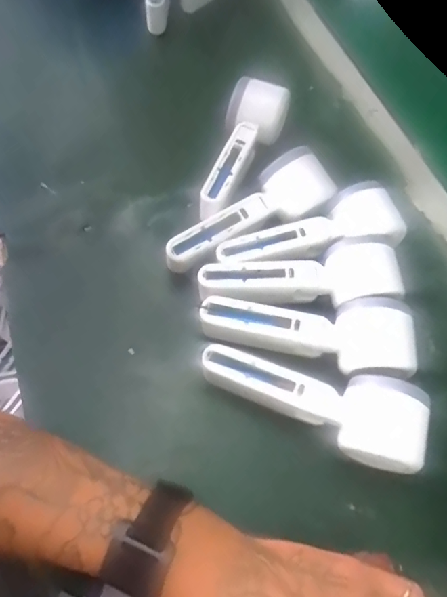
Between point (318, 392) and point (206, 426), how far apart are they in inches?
3.77

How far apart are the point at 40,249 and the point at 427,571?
1.276 feet

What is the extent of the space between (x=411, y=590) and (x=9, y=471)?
24.3 centimetres

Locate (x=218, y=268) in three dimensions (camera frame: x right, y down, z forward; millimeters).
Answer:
(-4, -25, 383)

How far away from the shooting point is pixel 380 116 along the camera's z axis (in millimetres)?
529

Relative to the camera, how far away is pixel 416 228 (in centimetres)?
44.6

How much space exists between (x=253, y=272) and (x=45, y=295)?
18.4 cm

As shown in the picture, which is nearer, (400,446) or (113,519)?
(113,519)

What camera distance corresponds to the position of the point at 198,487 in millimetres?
375

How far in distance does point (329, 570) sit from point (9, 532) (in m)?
0.18

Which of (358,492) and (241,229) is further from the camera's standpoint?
(241,229)

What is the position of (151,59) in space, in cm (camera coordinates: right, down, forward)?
(-8.8, -29.0, 54.8)

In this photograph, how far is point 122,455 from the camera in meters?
0.37

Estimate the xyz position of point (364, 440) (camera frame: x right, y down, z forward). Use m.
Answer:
(0.099, 0.100, 0.341)

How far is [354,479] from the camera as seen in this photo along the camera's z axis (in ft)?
1.19

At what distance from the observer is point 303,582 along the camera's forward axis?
0.26 meters

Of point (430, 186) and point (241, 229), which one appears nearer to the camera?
point (241, 229)

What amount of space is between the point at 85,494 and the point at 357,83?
515 mm

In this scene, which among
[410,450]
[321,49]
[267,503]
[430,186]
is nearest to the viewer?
[410,450]

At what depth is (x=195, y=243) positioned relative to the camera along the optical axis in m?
0.39

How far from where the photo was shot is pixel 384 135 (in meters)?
0.51

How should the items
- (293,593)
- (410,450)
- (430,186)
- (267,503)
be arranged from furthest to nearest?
(430,186)
(267,503)
(410,450)
(293,593)

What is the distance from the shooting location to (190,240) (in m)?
0.39
